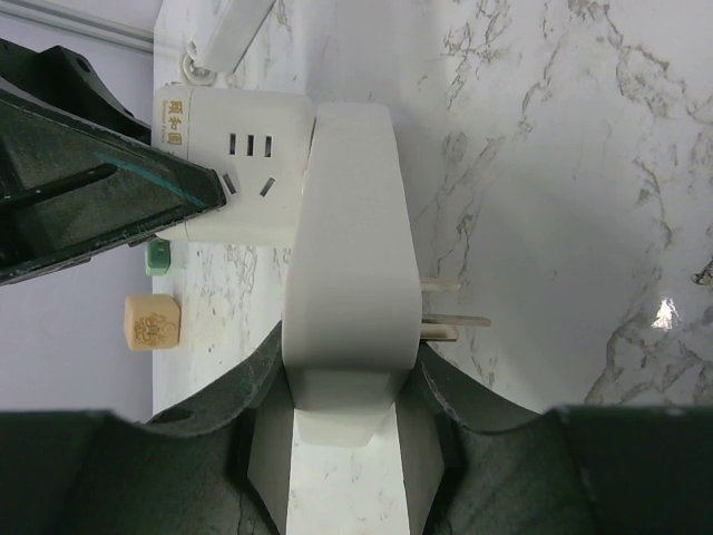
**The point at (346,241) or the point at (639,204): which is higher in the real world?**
The point at (346,241).

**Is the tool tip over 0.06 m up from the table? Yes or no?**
No.

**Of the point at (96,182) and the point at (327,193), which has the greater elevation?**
The point at (96,182).

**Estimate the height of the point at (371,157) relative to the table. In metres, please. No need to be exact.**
0.04 m.

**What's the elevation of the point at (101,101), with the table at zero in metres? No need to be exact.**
0.11 m.

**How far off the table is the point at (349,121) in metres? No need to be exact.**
0.04 m.

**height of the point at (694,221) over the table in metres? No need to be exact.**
0.00 m.

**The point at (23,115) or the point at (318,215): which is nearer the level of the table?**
The point at (318,215).

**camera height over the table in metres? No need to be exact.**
0.13 m.

